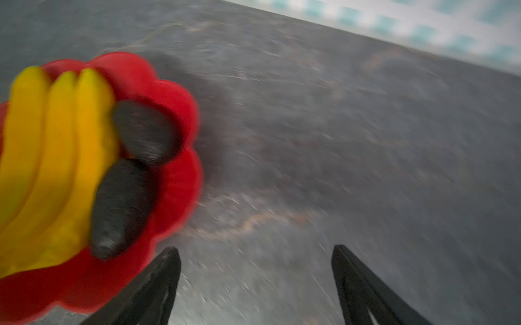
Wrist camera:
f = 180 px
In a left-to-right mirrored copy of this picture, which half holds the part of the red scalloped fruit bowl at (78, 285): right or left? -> Right
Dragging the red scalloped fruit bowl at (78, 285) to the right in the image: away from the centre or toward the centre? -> Toward the centre
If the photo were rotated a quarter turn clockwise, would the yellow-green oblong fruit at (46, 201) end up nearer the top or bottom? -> Top
